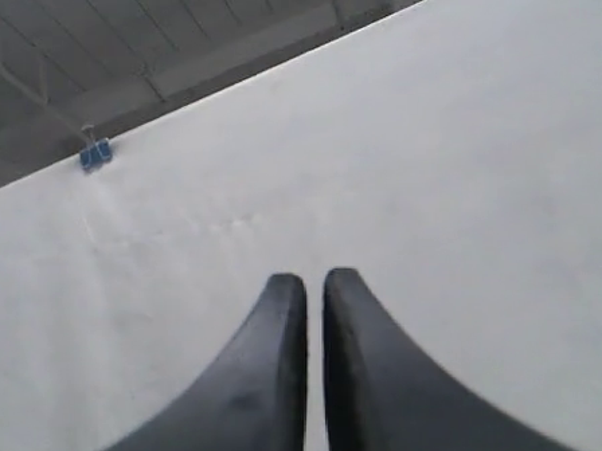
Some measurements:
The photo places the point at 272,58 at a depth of 2.713 metres.
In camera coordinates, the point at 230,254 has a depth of 0.889 metres.
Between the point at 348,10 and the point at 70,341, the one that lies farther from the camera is the point at 348,10.
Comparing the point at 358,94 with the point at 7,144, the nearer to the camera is the point at 358,94.
